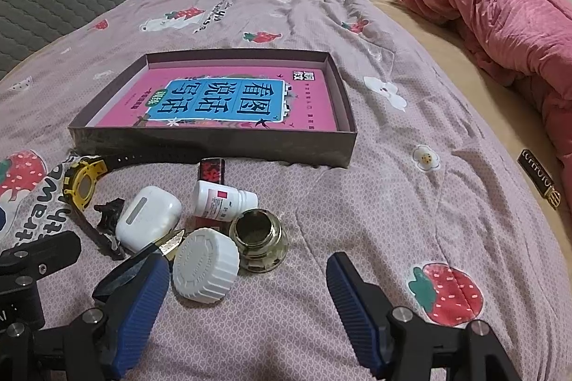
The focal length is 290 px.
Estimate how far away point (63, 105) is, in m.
0.364
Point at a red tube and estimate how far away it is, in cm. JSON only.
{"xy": [211, 170], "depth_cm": 24.9}
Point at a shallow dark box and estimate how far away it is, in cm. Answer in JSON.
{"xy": [206, 142], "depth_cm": 25.9}
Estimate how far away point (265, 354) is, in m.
0.154
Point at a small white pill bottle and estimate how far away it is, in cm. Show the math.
Position in the image: (222, 205)
Edge pixels: (221, 221), (228, 186)
Size in the image = √((228 - 221)² + (221 - 186)²) = 36 px
Real size ≈ 2.7 cm
Distance = focal length × real size / size in the image = 290 × 2.7 / 36 = 21.8 cm
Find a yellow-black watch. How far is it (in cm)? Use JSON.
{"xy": [82, 184], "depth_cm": 23.8}
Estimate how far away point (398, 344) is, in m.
0.063
